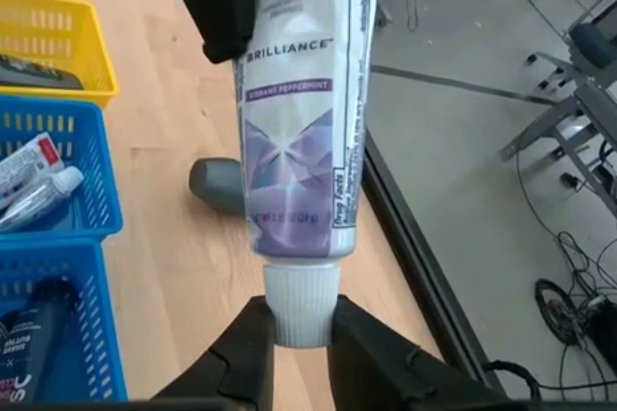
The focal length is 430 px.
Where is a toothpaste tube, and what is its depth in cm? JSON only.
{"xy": [303, 65], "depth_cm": 8.8}
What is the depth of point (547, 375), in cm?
176.3
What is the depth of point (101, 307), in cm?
24.9
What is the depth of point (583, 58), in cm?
294.2
